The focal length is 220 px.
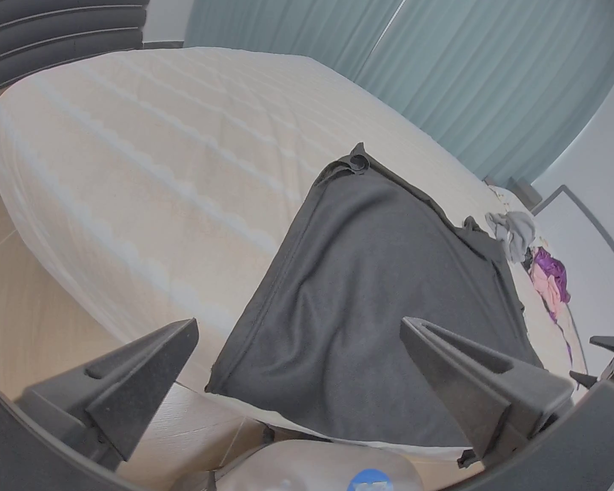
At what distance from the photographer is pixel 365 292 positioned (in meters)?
0.211

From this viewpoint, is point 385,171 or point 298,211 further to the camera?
point 385,171

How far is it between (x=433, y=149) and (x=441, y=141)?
0.728 m

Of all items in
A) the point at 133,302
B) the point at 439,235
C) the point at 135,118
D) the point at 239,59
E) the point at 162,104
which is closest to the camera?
the point at 133,302

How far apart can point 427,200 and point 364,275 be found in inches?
11.64

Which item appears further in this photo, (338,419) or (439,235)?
(439,235)

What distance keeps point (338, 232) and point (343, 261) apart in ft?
0.124

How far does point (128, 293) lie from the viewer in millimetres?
143

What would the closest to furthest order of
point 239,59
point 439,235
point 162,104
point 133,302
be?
point 133,302 → point 162,104 → point 439,235 → point 239,59

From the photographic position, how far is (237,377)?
13.9cm

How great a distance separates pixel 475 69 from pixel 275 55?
4.554 feet

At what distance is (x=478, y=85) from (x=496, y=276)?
61.25 inches

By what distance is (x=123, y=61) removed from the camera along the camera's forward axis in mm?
238

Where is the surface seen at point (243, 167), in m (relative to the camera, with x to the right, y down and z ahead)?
(-0.073, -0.088, 0.236)

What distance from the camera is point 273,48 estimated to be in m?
1.295

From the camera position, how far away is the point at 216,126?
25.4 centimetres

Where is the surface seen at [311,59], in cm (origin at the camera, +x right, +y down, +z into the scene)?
(3.6, -114.0, 107.7)

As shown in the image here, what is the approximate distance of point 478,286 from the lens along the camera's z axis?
33.6 centimetres

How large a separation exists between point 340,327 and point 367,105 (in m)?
0.923

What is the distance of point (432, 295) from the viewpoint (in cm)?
26.2

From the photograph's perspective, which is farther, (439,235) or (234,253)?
(439,235)

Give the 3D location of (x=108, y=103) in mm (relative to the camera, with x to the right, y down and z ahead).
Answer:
(-255, -173, 182)

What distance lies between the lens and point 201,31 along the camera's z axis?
4.216ft
